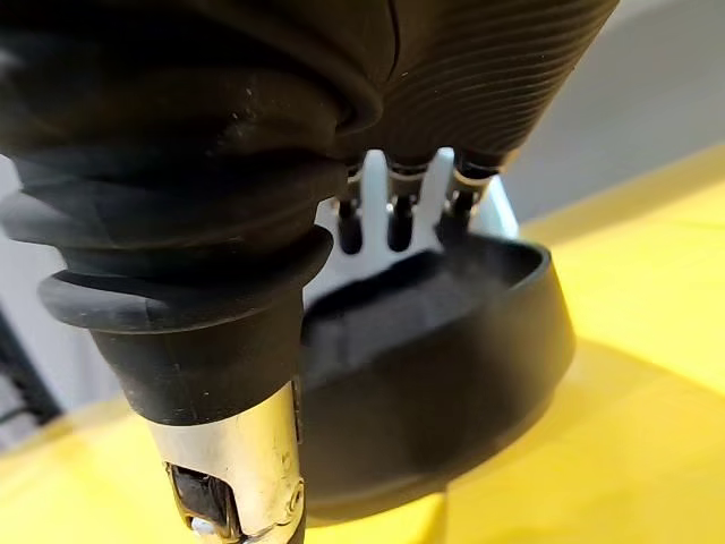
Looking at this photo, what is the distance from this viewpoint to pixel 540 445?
0.106 meters

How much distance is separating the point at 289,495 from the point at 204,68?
0.287ft

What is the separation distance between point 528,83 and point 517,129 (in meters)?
0.018

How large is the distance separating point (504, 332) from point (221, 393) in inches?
3.51

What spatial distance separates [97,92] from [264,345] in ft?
0.145

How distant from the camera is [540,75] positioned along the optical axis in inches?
2.75

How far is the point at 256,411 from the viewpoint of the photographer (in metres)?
0.069

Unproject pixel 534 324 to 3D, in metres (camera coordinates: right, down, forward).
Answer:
(0.063, 0.013, 0.119)

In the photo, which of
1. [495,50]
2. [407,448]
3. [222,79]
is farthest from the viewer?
[407,448]

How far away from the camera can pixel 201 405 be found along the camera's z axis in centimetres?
6.5

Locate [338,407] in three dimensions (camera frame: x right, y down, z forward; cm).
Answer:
(-0.5, 3.7, 10.5)

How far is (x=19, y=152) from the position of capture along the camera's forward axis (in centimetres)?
4.5

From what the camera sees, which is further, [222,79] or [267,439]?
[267,439]

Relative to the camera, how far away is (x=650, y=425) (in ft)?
0.310

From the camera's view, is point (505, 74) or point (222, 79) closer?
point (222, 79)

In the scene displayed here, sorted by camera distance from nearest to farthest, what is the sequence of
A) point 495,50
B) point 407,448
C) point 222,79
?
point 222,79 < point 495,50 < point 407,448

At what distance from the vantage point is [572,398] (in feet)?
0.385

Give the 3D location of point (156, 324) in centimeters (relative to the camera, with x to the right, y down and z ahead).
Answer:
(-3.0, 0.6, 5.3)

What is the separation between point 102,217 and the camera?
0.047m

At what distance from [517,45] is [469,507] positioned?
114 millimetres

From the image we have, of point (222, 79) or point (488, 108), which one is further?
point (488, 108)

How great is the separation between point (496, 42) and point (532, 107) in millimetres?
25

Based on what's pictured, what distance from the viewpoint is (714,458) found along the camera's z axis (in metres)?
0.078
